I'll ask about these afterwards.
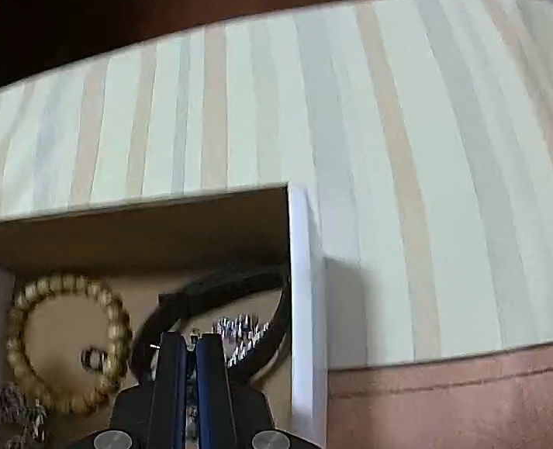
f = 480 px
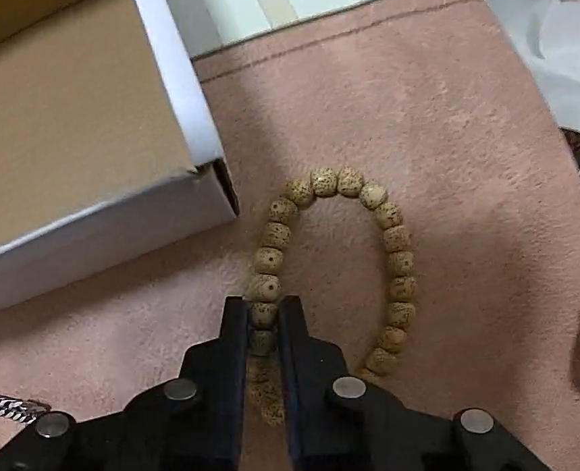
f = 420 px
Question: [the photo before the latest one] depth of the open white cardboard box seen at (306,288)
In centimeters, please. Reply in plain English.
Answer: It's 14.0 centimetres away.

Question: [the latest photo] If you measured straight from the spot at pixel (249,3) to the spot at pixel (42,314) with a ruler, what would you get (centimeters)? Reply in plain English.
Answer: Estimated: 12.9 centimetres.

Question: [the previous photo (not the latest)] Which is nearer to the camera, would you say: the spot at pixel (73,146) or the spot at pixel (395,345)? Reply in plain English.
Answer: That would be the spot at pixel (395,345).

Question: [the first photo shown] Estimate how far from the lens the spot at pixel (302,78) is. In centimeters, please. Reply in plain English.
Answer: Depth: 26.0 centimetres.

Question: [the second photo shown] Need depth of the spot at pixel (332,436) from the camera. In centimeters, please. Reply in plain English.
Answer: Somewhere near 6.8 centimetres.

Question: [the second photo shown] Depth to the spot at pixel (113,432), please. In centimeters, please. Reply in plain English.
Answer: Somewhere near 6.4 centimetres.

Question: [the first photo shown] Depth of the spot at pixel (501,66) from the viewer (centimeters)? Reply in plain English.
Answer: Estimated at 23.9 centimetres.

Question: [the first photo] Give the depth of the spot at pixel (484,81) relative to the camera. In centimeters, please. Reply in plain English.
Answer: Its depth is about 23.7 centimetres.

